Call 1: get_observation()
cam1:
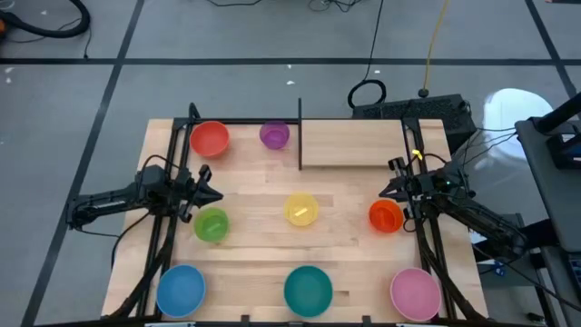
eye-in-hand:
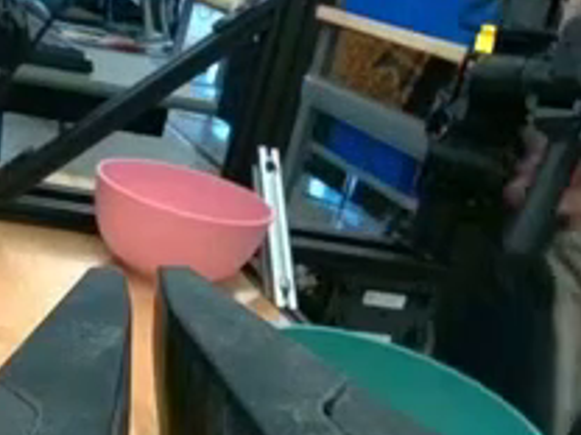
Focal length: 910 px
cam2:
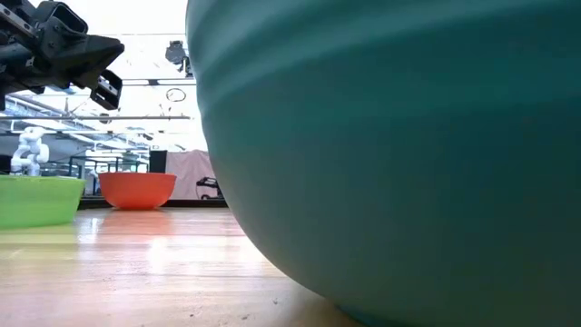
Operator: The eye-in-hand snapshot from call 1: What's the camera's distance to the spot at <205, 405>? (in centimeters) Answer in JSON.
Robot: {"answer_cm": 8.4}
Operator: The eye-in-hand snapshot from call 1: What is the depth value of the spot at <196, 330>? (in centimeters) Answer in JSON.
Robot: {"answer_cm": 8.9}
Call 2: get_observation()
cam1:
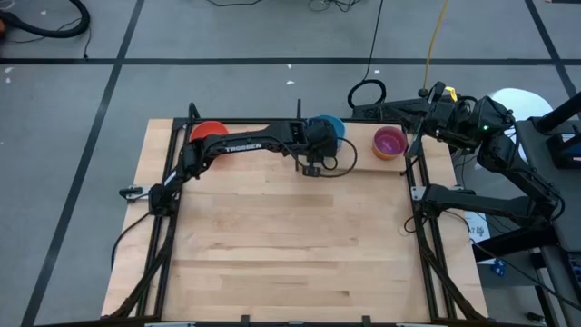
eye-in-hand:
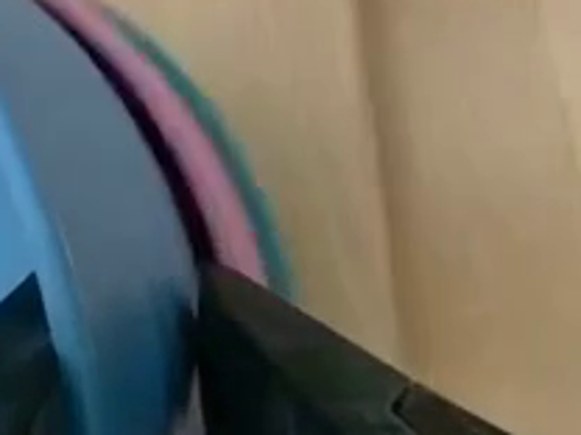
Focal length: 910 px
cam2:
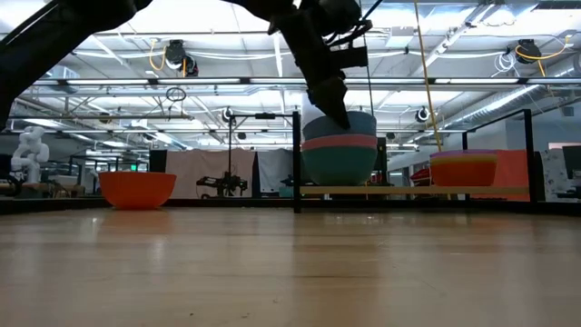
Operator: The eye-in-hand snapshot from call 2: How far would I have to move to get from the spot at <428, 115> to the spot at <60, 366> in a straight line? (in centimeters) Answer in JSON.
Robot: {"answer_cm": 18.0}
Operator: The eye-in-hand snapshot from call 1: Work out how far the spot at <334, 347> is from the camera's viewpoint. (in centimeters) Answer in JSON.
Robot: {"answer_cm": 51.9}
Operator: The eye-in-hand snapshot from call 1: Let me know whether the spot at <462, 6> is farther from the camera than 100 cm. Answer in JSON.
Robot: {"answer": true}
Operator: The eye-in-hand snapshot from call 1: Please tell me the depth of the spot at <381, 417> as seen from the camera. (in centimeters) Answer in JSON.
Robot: {"answer_cm": 7.4}
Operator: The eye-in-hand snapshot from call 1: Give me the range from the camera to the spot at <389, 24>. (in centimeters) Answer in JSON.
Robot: {"answer_cm": 192.7}
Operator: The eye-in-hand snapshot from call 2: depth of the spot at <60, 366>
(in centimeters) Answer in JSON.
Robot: {"answer_cm": 8.0}
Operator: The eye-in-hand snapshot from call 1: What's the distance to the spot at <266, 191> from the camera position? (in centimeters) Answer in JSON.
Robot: {"answer_cm": 78.4}
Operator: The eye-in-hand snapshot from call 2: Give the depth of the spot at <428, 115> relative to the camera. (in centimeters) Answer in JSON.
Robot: {"answer_cm": 24.6}
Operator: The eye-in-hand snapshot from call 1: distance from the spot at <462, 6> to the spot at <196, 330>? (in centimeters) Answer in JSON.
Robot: {"answer_cm": 187.4}
